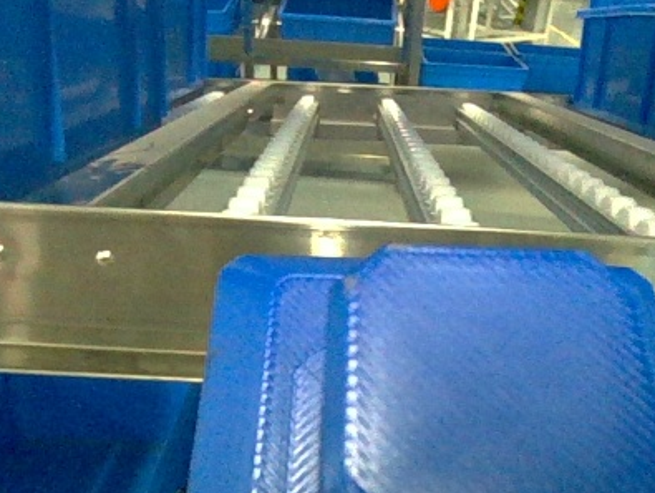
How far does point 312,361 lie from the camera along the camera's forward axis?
66 millimetres

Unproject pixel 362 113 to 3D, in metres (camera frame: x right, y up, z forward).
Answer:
(0.063, 0.238, 1.236)

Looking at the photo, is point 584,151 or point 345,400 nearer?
point 345,400

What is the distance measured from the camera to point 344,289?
2.50 inches

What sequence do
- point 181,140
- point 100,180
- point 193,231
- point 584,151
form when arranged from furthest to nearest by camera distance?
point 584,151 → point 181,140 → point 100,180 → point 193,231

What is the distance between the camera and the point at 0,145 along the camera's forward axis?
408mm

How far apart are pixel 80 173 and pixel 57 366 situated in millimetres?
145

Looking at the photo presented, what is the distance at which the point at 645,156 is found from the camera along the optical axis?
0.683 metres

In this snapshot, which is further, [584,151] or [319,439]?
[584,151]

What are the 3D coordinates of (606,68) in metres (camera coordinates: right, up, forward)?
(0.434, 0.276, 1.056)

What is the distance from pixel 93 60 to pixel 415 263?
56.5 centimetres

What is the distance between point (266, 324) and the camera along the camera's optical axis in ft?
0.219

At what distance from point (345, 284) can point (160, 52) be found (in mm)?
748

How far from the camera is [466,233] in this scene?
0.372 meters

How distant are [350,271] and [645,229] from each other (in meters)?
0.471

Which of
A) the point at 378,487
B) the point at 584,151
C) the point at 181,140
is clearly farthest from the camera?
the point at 584,151

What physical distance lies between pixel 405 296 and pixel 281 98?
1145 millimetres

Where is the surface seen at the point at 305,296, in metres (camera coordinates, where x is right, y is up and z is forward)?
(-0.002, -0.005, 0.068)

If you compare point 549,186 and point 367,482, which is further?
point 549,186

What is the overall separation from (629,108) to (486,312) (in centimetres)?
101.3

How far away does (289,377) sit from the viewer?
65 mm

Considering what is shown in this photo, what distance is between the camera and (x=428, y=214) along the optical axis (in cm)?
52.8

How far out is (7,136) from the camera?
0.415 m
